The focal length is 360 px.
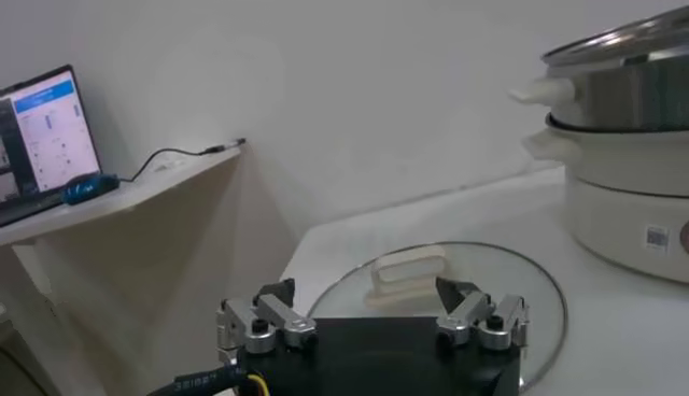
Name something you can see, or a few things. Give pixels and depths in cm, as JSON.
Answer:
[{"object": "open laptop", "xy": [46, 133], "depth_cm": 71.4}]

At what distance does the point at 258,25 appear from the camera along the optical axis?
645 mm

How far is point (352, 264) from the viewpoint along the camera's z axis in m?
0.550

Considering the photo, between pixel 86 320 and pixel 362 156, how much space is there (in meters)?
0.843

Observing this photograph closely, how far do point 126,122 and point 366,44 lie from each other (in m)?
0.517

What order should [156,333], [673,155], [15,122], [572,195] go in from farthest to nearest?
[156,333] → [15,122] → [572,195] → [673,155]

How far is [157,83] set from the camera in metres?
0.701

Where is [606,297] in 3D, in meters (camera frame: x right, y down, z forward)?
(0.243, 0.087, 0.327)

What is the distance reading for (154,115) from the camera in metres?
0.723

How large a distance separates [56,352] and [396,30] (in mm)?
948

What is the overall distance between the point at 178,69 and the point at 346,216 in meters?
0.442

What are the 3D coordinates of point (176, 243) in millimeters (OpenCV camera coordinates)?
(-388, 92, 815)

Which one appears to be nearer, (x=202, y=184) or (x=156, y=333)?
(x=202, y=184)

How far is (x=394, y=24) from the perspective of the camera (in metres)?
0.620

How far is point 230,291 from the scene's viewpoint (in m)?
0.843

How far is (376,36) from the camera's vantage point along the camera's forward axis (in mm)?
630

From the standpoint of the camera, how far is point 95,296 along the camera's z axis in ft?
2.925

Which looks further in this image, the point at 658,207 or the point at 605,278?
the point at 605,278
